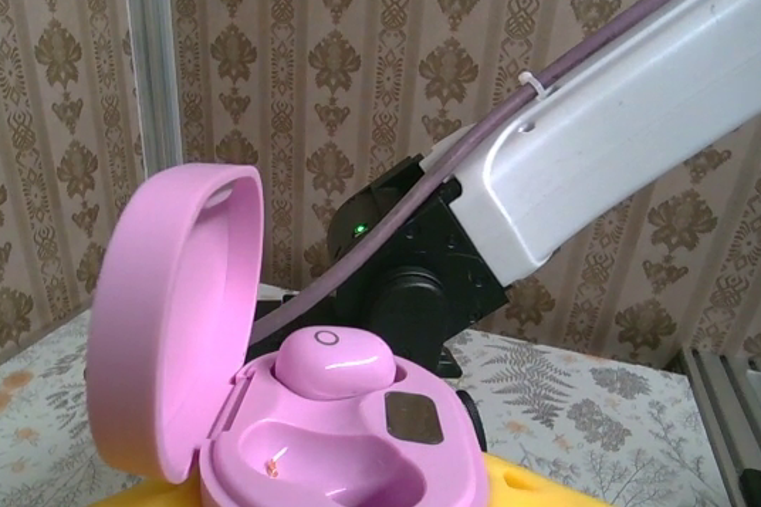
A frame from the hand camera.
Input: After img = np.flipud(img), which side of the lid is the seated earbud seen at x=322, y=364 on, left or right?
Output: right
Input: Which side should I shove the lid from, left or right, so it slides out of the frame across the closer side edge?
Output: right
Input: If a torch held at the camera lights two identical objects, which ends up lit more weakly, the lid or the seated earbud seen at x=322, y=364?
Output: the seated earbud
